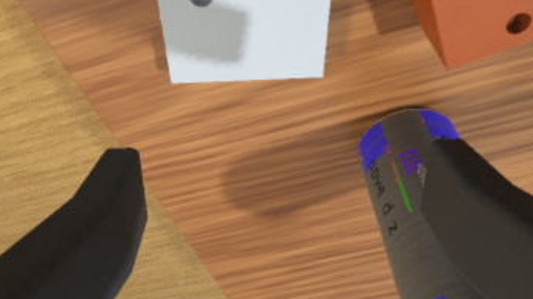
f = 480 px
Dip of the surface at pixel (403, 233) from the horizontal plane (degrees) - 90°
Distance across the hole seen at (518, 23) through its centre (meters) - 0.009 m
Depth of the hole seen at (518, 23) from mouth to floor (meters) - 0.006 m
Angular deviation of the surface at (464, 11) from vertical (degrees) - 90°
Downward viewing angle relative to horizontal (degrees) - 45°
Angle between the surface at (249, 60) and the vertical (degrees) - 90°
